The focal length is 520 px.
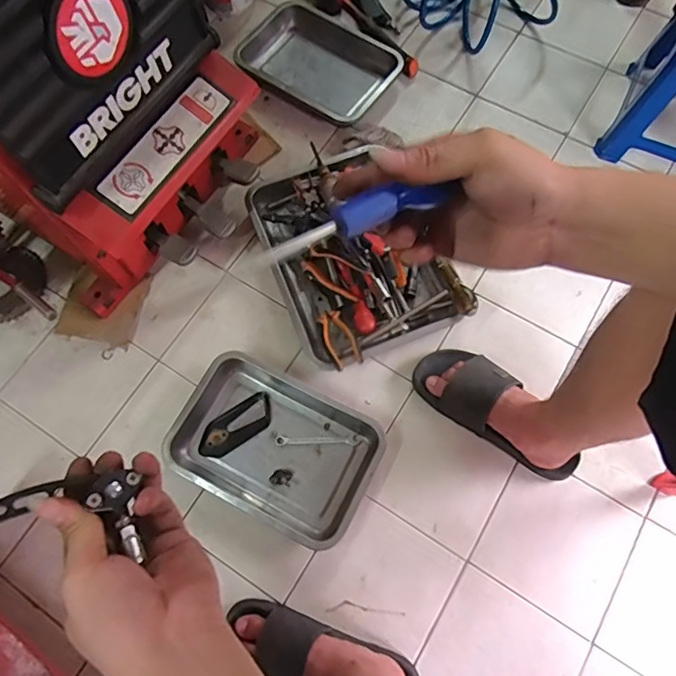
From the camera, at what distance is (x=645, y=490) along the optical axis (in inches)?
32.31

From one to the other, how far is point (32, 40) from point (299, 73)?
67.9 centimetres

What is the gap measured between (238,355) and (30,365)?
38.7cm

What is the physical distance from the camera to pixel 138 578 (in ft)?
0.956

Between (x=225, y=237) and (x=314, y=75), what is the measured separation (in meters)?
0.435

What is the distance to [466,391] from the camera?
0.830 metres

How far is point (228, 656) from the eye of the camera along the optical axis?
0.273m

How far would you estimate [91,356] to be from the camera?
3.051ft

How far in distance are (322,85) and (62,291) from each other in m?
0.680

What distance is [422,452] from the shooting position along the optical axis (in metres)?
0.859

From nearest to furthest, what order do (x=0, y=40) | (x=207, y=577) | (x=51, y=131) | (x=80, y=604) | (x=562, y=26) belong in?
(x=80, y=604) < (x=207, y=577) < (x=0, y=40) < (x=51, y=131) < (x=562, y=26)

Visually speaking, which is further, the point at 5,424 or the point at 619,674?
the point at 5,424

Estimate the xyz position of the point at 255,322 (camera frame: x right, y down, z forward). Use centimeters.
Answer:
(-14.7, -2.7, 93.8)

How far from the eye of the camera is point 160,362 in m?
0.925

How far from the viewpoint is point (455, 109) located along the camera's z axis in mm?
1109

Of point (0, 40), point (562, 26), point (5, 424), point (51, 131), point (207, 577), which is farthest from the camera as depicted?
point (562, 26)

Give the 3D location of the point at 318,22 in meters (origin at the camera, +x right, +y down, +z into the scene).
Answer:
(-0.042, -0.684, 1.135)

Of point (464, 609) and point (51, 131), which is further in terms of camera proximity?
point (464, 609)

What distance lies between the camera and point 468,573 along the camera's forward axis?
79.0cm

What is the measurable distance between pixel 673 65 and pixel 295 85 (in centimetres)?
69.3

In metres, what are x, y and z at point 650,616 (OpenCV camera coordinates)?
(0.458, 0.408, 0.767)

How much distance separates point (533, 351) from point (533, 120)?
50.7cm

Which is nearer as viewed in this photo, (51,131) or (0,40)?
(0,40)
